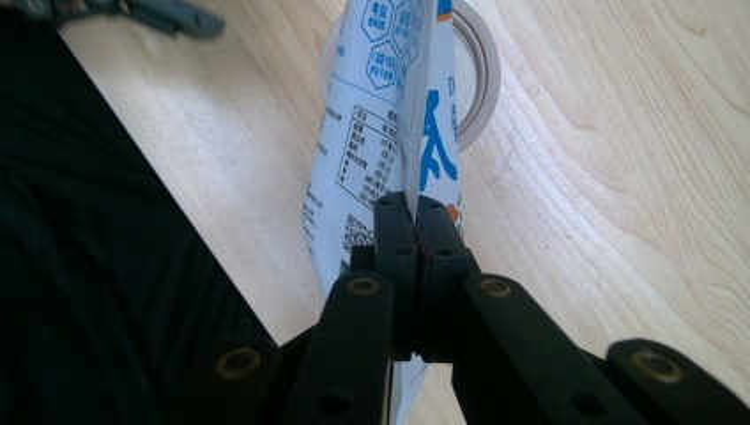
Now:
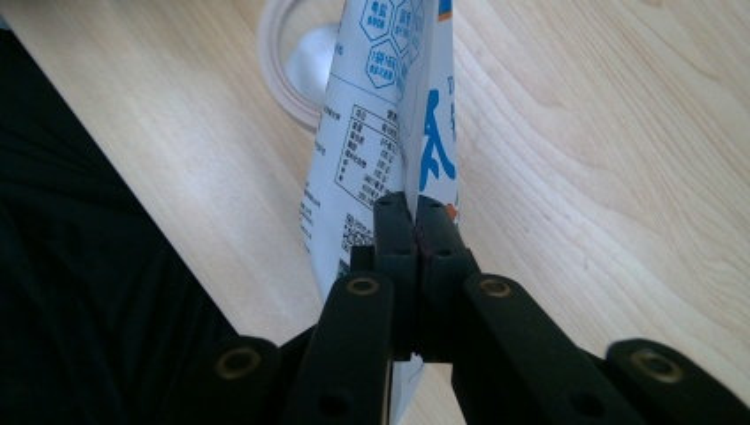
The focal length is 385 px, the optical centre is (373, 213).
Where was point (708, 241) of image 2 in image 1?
[714, 268]
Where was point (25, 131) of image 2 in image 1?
[52, 114]
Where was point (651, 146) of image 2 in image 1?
[675, 175]
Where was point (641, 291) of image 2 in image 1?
[646, 310]
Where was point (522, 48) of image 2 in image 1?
[563, 68]
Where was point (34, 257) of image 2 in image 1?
[63, 241]
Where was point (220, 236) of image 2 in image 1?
[252, 235]
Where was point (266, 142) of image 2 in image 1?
[301, 145]
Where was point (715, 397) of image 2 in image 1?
on the gripper
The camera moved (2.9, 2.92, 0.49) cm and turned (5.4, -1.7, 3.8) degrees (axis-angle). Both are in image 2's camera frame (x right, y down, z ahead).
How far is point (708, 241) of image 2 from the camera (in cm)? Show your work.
Same point in image 1: (714, 268)
Lens distortion: small
Corrected for the turn = (714, 268) rotated by (-5.4, 1.7, -3.8) degrees = (745, 283)
Disparity in y = 283 − 241 = 42 px
Pixels from centre = 283 − 213 = 70 px
Depth = (focal length × move down − pixels from centre × move ahead) ÷ disparity = (385 × 2.92 − 70 × 0.49) ÷ 42 = (1124.2 − 34.3) ÷ 42 = 1089.9 ÷ 42 = 26.0 cm
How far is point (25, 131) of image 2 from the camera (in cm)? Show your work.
Same point in image 1: (52, 114)
Lens distortion: small
Corrected for the turn = (52, 114) rotated by (-5.4, 1.7, -3.8) degrees = (72, 174)
Disparity in x = 72 − 25 = 47 px
Pixels from centre = 72 − 373 = -301 px
Depth = (focal length × move right − pixels from centre × move ahead) ÷ disparity = (385 × 2.9 − (-301) × 0.49) ÷ 47 = (1116.5 − (-147.49)) ÷ 47 = 1263.99 ÷ 47 = 26.9 cm
